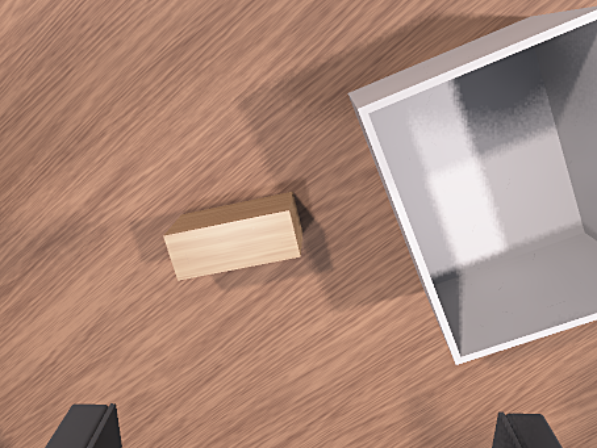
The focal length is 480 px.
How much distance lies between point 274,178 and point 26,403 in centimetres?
25.3

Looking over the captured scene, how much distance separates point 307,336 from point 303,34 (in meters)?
0.195

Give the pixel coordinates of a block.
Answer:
(234, 237)

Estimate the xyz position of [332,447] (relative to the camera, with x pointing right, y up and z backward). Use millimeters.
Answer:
(25, -164, -365)

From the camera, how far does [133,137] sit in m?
0.291

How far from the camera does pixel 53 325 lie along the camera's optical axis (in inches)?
13.37

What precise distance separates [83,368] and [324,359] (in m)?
0.171

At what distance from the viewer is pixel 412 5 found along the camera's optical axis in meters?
0.259

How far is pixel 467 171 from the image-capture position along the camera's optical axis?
0.940 feet

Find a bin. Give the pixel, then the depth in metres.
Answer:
[521, 180], 0.287 metres

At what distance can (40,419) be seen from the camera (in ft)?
1.208

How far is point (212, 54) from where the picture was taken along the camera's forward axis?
273 mm

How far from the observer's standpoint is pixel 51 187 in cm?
30.5

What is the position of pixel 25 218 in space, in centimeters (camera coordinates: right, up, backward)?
(-17.5, 0.4, -31.3)

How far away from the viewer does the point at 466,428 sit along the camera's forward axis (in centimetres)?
35.5
